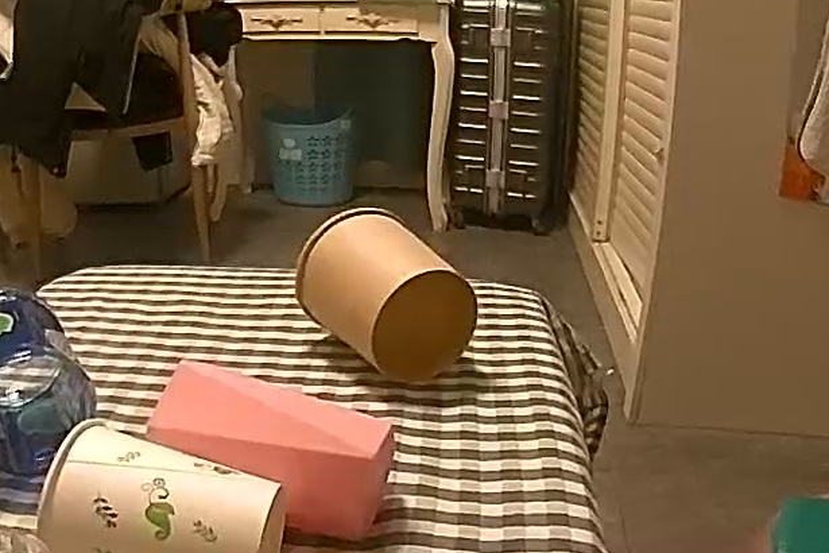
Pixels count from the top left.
In the real world, the longest dimension of the brown paper cup at x=372, y=279 is about 11.8 centimeters.
Of the two, the white paper cup at x=147, y=524 and the pink pouch, the farther is the pink pouch.
The brown paper cup at x=372, y=279 is roughly 7.4 centimeters across.
The distance between the lens and the brown paper cup at x=372, y=279 is 47.5 centimeters.
